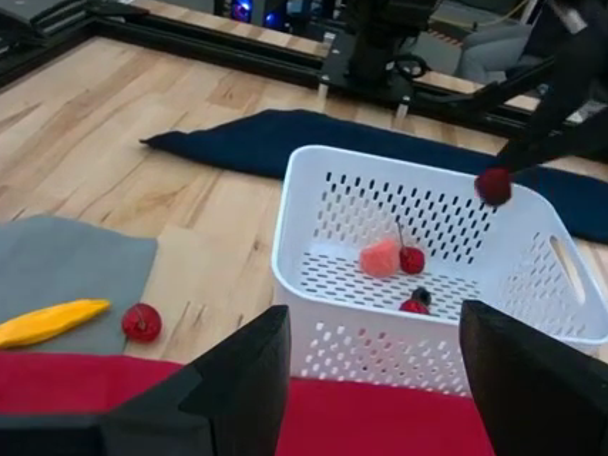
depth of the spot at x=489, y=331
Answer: 8.7 cm.
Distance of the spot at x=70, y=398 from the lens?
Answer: 24.1 cm.
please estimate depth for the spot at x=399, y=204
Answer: 36.6 cm.
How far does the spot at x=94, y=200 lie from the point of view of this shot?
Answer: 37.7 cm.
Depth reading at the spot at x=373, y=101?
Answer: 60.8 cm.
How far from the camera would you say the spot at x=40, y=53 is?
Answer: 53.0 cm.
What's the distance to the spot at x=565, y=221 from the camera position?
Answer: 45.8 cm.
